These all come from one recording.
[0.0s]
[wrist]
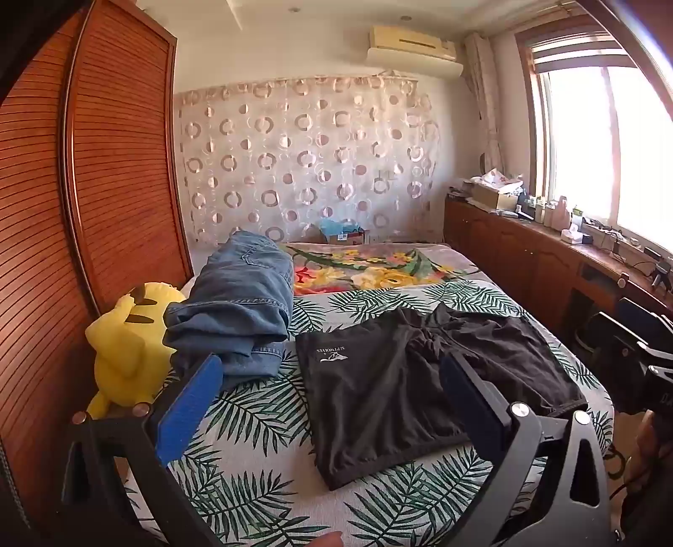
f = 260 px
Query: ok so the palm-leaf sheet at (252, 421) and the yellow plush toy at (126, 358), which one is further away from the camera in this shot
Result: The yellow plush toy.
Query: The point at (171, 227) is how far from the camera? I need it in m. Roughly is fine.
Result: 1.07m.
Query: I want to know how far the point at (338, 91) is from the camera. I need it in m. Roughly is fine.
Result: 1.70m.
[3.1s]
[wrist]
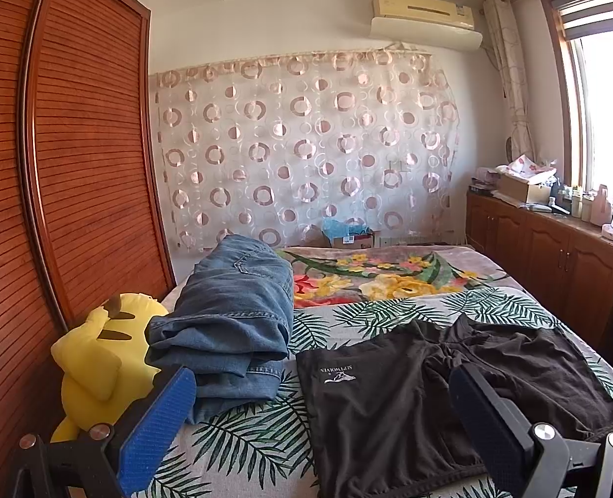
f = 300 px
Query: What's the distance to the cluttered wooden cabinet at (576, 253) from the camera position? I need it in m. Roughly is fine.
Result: 1.08m.
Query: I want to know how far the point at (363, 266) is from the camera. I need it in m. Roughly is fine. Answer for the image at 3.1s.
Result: 1.40m.
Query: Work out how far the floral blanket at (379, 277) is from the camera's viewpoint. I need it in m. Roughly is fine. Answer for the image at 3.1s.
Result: 1.26m.
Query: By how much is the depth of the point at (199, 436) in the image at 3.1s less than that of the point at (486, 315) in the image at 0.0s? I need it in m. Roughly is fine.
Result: 0.15m.
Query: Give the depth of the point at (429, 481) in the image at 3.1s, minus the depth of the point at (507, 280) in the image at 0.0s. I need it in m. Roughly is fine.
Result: -1.26m.
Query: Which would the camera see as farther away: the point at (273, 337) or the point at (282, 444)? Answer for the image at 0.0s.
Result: The point at (273, 337).
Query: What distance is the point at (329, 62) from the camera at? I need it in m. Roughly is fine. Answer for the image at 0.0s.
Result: 1.59m.
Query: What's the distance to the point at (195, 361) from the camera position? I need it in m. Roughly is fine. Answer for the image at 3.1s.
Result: 0.29m.
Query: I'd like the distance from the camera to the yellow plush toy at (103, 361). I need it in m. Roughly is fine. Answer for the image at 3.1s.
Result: 0.47m.
